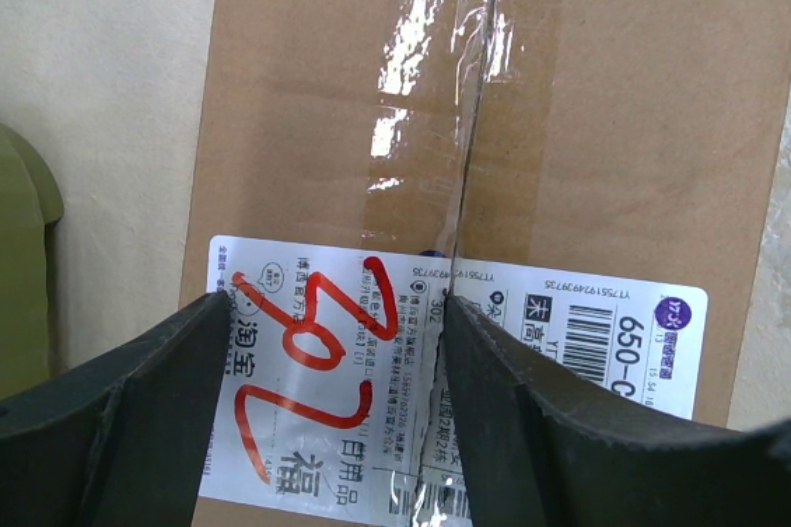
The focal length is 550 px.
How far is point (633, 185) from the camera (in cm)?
13.7
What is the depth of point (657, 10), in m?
0.132
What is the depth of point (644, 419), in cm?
7.0
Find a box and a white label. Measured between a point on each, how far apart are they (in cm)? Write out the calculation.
Box: pixel (625, 103), depth ≈ 13.5 cm
White label: pixel (322, 418), depth ≈ 14.9 cm
Gap across the image ≈ 11.3 cm
Depth gap = 14.9 - 13.5 = 1.4 cm
Straight-line distance = √(gap across the image² + depth gap²) = √(11.3² + 1.4²) = 11.4 cm
